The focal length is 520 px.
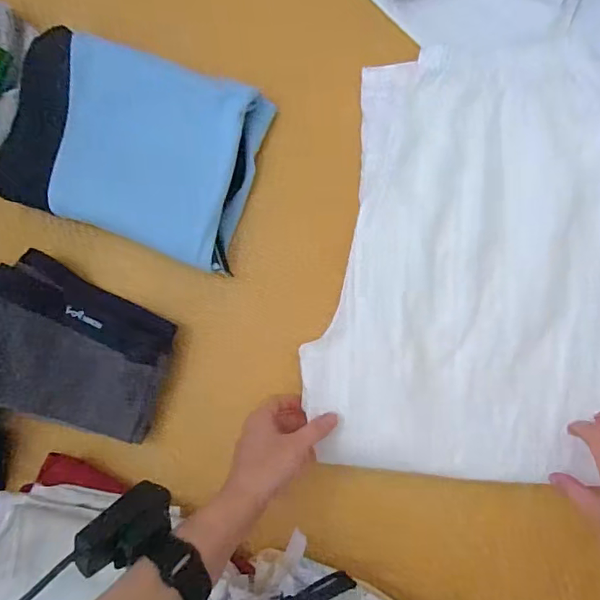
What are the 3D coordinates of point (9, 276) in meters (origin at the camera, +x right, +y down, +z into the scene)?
(-0.296, -0.023, 0.537)

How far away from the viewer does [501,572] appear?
506 millimetres

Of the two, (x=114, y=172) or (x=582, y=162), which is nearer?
(x=582, y=162)

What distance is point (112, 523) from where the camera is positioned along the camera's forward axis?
352 millimetres

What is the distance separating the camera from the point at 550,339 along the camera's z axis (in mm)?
487

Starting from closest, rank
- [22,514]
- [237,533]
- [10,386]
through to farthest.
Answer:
1. [237,533]
2. [22,514]
3. [10,386]

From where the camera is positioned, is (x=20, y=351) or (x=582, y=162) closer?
(x=582, y=162)

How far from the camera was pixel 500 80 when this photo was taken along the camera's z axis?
19.48 inches

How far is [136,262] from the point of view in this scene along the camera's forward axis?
576 millimetres

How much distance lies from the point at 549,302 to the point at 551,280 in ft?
0.067

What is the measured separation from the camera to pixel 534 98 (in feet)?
1.590

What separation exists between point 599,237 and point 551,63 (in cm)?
16.5

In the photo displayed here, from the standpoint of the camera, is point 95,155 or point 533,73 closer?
point 533,73

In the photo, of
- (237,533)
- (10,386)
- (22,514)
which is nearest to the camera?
(237,533)

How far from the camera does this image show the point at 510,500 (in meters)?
0.517

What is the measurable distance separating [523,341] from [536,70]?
0.252m

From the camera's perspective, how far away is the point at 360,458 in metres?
0.480

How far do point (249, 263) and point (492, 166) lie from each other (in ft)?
0.856

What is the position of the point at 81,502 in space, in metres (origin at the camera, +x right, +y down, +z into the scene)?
(-0.217, 0.201, 0.509)

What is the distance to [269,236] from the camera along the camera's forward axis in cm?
57.0

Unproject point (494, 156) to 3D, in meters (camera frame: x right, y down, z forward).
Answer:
(0.183, -0.134, 0.492)

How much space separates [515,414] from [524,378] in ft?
0.114

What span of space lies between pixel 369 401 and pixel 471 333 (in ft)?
0.389
